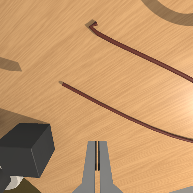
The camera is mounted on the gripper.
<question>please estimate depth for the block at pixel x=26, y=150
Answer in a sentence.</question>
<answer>The distance between the lens and the block at pixel x=26, y=150 is 0.164 m.</answer>
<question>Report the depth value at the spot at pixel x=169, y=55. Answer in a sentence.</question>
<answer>The camera sees the spot at pixel x=169, y=55 at a depth of 0.157 m.</answer>
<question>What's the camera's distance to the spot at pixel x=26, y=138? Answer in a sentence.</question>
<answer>Measured from the camera, the spot at pixel x=26, y=138 is 0.181 m away.</answer>
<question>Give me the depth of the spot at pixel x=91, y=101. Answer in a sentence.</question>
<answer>The range from the camera to the spot at pixel x=91, y=101 is 0.192 m.</answer>
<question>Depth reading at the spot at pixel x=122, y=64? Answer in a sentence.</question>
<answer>The depth of the spot at pixel x=122, y=64 is 0.167 m.</answer>
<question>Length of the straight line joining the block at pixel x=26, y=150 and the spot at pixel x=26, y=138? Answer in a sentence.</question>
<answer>The vector from the block at pixel x=26, y=150 to the spot at pixel x=26, y=138 has a length of 0.022 m.</answer>
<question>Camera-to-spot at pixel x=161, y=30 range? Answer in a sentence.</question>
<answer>The range from the camera to the spot at pixel x=161, y=30 is 0.148 m.</answer>
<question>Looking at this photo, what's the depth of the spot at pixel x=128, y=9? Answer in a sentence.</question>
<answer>Seen from the camera, the spot at pixel x=128, y=9 lies at a depth of 0.144 m.</answer>
